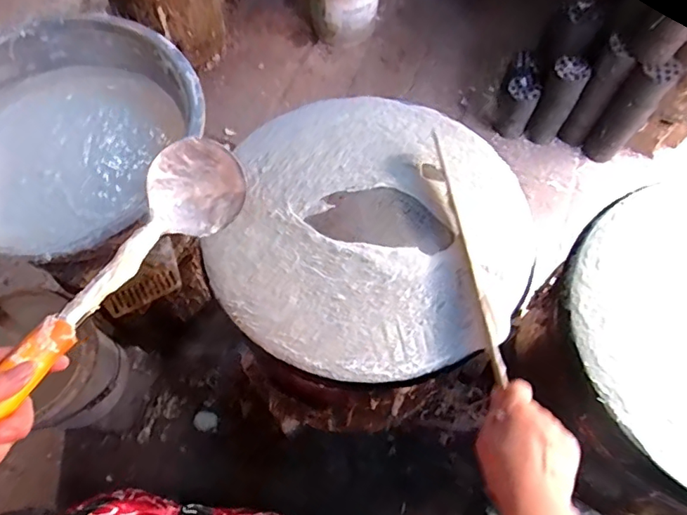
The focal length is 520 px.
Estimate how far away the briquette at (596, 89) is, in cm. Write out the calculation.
Opposite edges: (625, 44), (567, 144)
True size ~ 32.7 cm
Size in the image = sqrt((625 - 567)**2 + (144 - 44)**2) = 116 px
Distance from the camera = focal length * true size / size in the image = 520 * 32.7 / 116 = 146.6 cm
